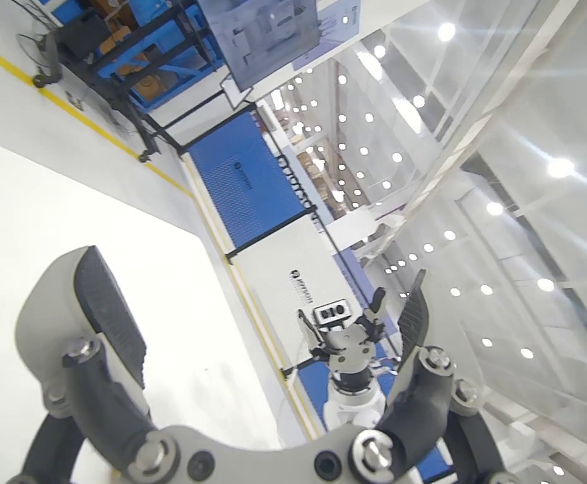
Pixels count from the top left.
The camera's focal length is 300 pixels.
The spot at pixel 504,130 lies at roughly 4.1 m from the camera.
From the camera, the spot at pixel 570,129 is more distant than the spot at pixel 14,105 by 1.9 m.
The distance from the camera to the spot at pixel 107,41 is 2.3 m.
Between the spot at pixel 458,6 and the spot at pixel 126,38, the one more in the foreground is the spot at pixel 126,38.
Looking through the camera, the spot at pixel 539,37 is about 3.1 m away.
